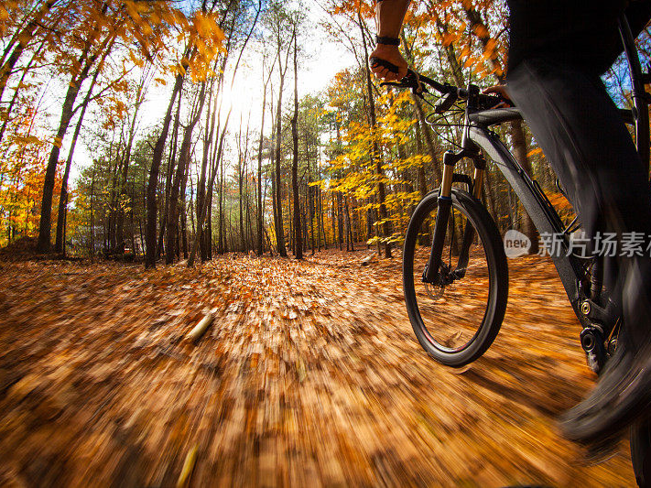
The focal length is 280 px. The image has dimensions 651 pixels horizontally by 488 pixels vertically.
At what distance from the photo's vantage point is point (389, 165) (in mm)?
7521

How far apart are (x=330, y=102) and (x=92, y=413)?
18.5 m

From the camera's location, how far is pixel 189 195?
30359 millimetres

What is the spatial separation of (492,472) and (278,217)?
16977mm

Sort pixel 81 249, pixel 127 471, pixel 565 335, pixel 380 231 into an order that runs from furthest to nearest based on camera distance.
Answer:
pixel 81 249 → pixel 380 231 → pixel 565 335 → pixel 127 471

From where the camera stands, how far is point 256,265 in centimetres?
1009

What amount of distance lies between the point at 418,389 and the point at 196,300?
3.00 m

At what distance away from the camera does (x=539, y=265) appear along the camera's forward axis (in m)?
4.36

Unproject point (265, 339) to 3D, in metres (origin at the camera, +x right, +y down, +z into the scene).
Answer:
(-0.44, 0.71, 2.11)

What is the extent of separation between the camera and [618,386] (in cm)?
62

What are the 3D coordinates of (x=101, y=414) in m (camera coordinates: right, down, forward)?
(-0.92, 0.71, 1.20)

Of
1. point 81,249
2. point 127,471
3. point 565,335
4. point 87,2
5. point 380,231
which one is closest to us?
point 127,471

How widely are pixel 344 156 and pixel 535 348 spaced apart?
7.39 m

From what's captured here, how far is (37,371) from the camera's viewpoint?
1615 millimetres

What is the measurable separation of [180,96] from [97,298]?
12402mm

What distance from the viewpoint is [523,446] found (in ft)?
2.89

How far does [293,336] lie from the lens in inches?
84.8

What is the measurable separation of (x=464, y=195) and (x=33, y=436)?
212 cm

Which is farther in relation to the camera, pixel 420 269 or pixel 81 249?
pixel 81 249

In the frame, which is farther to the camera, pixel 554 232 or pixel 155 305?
pixel 155 305

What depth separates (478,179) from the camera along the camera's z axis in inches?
63.6

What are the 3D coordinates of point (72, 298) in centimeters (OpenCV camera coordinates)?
(-319, 70, 371)

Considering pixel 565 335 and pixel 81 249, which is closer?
pixel 565 335
